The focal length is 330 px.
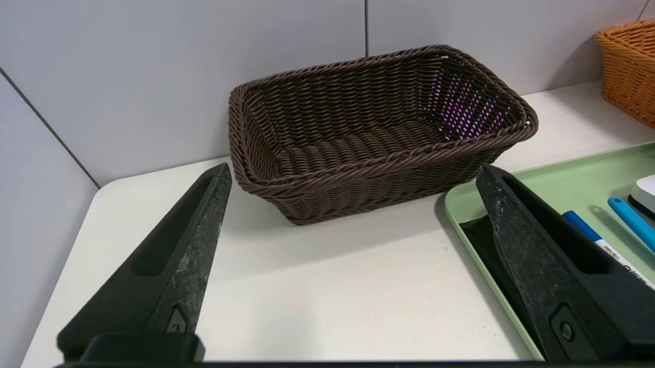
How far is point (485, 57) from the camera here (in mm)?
460

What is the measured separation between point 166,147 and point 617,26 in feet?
2.158

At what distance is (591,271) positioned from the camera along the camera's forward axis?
0.246 ft

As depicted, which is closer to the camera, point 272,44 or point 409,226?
point 409,226

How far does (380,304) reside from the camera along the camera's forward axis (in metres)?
0.301

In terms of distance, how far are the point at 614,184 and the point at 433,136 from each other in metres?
0.205

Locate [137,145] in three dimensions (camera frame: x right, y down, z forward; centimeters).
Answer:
(-25.3, -4.9, 44.4)

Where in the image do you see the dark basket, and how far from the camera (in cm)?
(378, 133), 46.3 cm

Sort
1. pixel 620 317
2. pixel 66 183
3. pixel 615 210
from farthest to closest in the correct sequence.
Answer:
pixel 66 183 > pixel 615 210 > pixel 620 317

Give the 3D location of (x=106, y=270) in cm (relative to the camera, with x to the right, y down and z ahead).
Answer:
(-24.1, 9.8, 36.2)

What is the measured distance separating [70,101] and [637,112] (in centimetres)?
73.0

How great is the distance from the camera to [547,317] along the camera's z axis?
8.2 cm

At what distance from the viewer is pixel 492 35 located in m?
0.439

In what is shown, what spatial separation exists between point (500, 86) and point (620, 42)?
0.231m

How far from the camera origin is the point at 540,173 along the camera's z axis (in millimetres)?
384

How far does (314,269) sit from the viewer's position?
33.5 centimetres

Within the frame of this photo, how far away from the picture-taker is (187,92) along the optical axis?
409 mm

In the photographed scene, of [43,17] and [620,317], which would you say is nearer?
[620,317]
